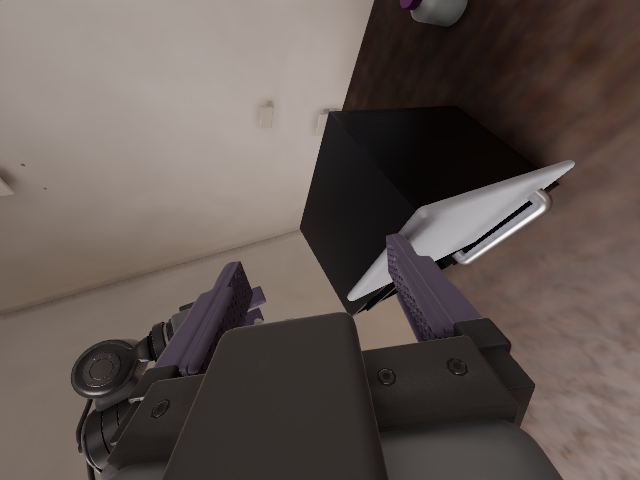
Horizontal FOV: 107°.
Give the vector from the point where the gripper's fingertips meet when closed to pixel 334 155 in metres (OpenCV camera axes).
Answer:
(0.022, -0.128, 0.155)

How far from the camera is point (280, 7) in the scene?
0.75m

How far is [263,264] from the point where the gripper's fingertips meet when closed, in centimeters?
155.0

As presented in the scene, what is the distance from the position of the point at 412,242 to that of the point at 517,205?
0.556ft

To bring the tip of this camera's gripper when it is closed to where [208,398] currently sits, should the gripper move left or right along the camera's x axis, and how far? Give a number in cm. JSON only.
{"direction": "left", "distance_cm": 1.7}

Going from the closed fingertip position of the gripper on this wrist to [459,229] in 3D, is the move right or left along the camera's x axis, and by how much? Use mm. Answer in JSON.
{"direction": "right", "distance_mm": 118}

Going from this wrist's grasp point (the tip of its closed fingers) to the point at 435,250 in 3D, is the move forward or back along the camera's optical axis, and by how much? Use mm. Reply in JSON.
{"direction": "forward", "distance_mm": 65}

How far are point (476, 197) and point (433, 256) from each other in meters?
0.11

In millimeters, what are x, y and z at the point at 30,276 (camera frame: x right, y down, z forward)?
(-1317, 166, 1085)

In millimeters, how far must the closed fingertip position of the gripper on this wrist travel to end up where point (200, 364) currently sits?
85

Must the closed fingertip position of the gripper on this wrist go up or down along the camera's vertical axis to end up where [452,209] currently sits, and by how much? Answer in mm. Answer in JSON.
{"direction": "up", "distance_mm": 35}

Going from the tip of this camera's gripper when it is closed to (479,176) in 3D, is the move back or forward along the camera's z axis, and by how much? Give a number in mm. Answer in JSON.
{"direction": "forward", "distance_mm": 130}

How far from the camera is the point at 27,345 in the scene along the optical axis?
1133 millimetres

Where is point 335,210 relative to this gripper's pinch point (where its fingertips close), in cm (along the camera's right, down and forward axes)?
(2.5, -6.0, 19.0)

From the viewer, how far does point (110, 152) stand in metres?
0.84

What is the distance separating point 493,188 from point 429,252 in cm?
7.6

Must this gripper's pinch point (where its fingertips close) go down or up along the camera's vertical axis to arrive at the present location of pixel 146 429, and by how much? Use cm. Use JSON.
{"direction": "down", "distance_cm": 3.1}

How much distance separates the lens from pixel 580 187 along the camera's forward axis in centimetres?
30.9

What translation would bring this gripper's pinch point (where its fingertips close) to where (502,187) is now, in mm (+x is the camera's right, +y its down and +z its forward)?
(126, -53, 4)

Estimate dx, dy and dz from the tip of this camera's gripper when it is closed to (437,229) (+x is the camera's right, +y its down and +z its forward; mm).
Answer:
(81, -24, 2)
